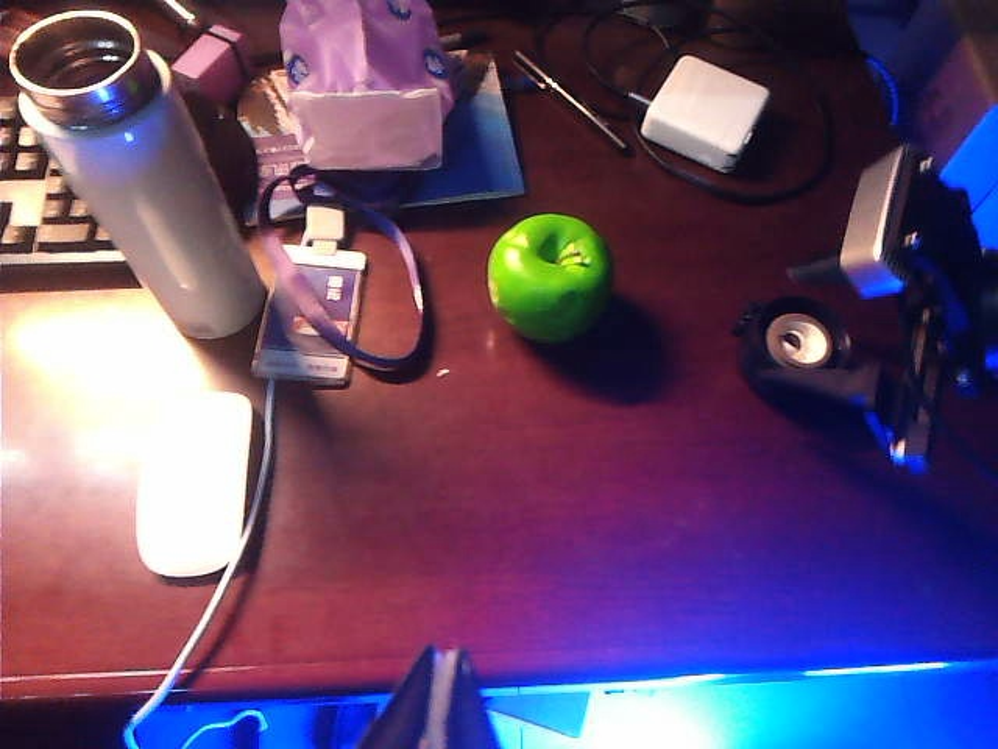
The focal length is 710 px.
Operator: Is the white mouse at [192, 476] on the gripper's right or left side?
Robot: Left.
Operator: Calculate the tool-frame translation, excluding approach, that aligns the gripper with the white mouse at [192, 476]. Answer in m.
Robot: Left by 0.181 meters; down by 0.175 meters.
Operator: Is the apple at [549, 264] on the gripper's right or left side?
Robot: Right.
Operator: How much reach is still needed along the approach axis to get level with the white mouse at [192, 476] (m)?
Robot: Approximately 0.271 meters.
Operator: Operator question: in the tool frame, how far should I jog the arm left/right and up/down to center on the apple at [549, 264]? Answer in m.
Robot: Right by 0.029 meters; down by 0.071 meters.
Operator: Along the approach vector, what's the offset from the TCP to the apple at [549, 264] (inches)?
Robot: Approximately 13.7 inches.
